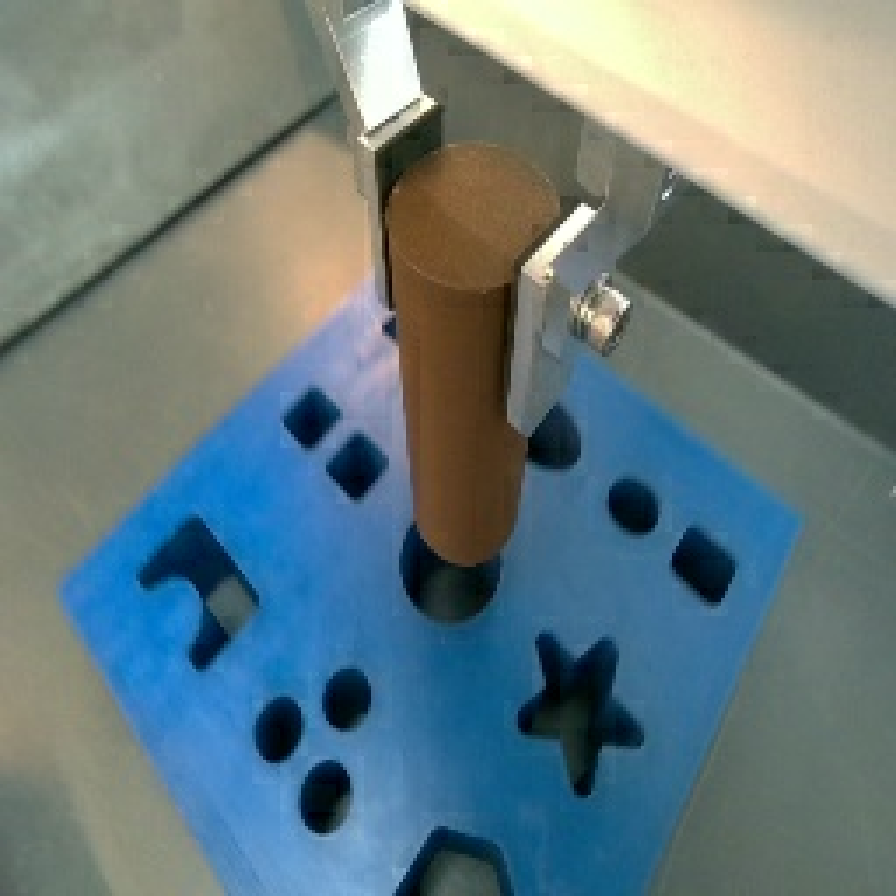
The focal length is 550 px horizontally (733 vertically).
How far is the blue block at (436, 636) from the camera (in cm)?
21.6
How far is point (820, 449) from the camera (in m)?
0.306
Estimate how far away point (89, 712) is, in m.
0.254
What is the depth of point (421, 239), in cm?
12.0
